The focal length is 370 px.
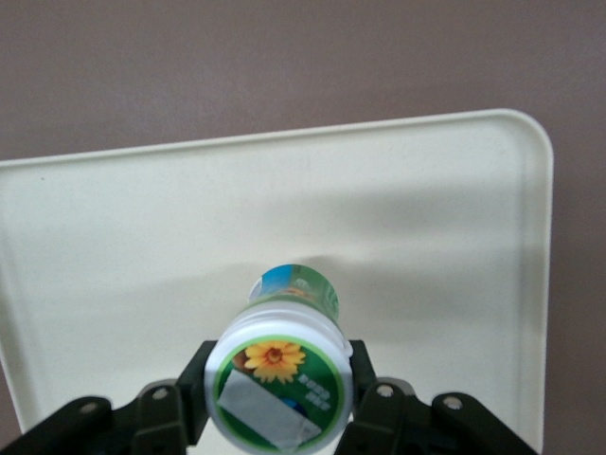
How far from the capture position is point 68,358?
0.27 meters

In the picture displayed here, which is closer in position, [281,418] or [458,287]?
[281,418]

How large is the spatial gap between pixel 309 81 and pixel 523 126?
137mm

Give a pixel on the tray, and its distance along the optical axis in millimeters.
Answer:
(455, 237), 245 millimeters

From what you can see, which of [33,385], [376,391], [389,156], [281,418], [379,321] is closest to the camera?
[376,391]

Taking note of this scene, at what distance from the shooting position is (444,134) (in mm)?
231

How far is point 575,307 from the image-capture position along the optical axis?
9.99 inches

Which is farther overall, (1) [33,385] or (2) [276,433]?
(1) [33,385]

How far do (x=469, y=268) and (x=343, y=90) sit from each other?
14.6 centimetres

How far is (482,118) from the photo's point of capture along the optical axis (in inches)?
8.97

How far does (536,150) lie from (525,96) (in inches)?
1.37

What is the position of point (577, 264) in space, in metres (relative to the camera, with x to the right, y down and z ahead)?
(0.185, 0.025, 0.248)

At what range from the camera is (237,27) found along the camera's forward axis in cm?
22.6

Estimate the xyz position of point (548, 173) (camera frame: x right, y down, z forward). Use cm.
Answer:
(15.2, -3.4, 22.8)

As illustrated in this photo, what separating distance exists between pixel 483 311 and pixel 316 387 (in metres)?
0.18

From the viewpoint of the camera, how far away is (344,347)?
0.429ft

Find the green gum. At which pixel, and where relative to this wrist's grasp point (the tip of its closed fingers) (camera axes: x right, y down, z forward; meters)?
(279, 374), offset (0.000, -0.003, -0.031)

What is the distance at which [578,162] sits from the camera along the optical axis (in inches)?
9.23

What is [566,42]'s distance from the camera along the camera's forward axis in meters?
0.22
